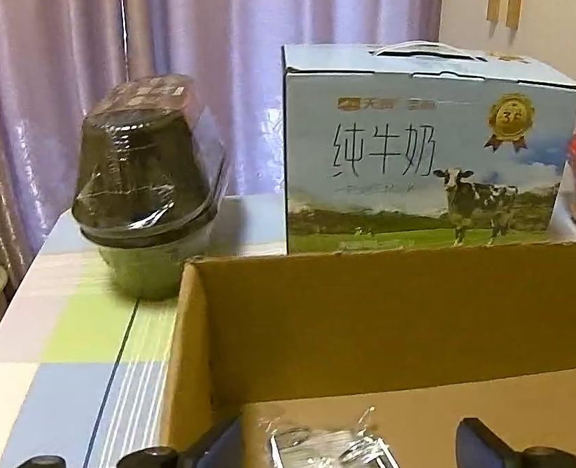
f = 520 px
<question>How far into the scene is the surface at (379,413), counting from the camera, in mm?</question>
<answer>354 millimeters</answer>
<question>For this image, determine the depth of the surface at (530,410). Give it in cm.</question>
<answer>34.3 centimeters</answer>
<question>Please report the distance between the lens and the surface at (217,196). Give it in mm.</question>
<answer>474 millimeters</answer>
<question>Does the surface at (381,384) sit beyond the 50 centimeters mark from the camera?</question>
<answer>no</answer>
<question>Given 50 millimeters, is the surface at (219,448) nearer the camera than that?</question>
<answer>no</answer>
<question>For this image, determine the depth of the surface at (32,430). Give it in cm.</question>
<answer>34.8 centimeters</answer>
